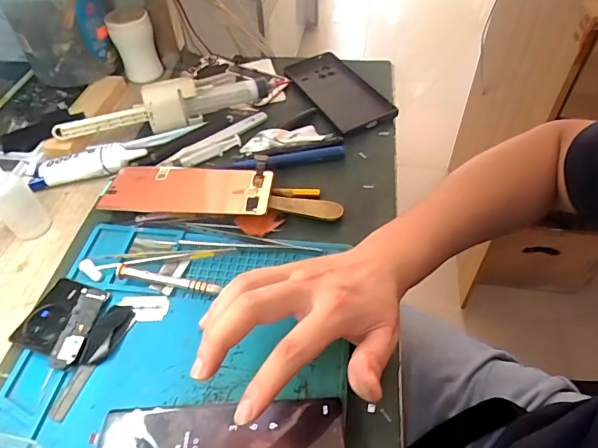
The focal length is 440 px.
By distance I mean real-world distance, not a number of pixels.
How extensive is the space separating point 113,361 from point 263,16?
1102mm

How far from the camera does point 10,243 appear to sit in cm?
42.0

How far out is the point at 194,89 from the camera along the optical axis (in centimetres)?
49.3

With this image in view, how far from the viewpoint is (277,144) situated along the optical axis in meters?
0.481

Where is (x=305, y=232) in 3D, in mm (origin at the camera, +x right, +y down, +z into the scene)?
(6, 8, 407)

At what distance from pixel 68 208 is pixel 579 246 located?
1105mm

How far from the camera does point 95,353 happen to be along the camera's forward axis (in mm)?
328

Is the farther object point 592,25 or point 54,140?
point 592,25

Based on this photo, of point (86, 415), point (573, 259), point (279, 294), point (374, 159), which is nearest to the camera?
point (279, 294)

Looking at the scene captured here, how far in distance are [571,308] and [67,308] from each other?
129.9cm

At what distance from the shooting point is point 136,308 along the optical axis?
1.180 feet

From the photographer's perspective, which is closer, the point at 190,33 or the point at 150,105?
the point at 150,105

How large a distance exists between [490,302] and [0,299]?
45.99 inches

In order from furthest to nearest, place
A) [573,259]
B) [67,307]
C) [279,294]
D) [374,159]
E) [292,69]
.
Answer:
1. [573,259]
2. [292,69]
3. [374,159]
4. [67,307]
5. [279,294]

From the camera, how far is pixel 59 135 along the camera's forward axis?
48.3 centimetres

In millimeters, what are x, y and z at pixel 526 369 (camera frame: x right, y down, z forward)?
(286, 184, 548)

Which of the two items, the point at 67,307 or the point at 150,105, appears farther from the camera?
the point at 150,105

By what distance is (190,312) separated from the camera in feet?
1.165

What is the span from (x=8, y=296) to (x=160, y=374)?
0.547 feet

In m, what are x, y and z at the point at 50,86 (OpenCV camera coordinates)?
(-0.330, -0.183, 0.579)

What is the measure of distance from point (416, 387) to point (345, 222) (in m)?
0.272

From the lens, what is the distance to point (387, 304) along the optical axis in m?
0.294

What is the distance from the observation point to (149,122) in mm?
497
